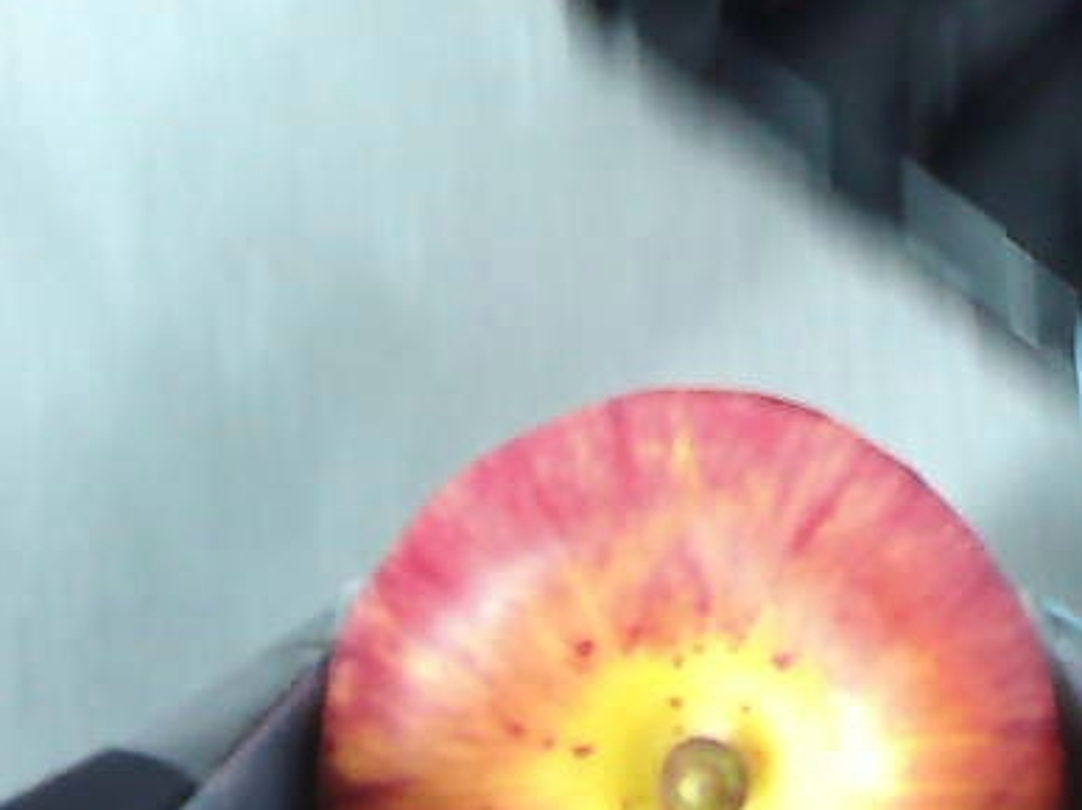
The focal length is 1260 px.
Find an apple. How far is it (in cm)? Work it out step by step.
Position in the image: (691, 688)
Edge pixels: (322, 727), (1055, 727)
Size in the image = 1055 - 322 = 733 px
Real size ≈ 6.3 cm
Depth = focal length * real size / size in the image = 1260 * 6.3 / 733 = 10.8 cm
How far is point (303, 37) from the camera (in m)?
0.346
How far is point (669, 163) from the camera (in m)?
0.326
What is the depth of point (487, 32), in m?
0.344
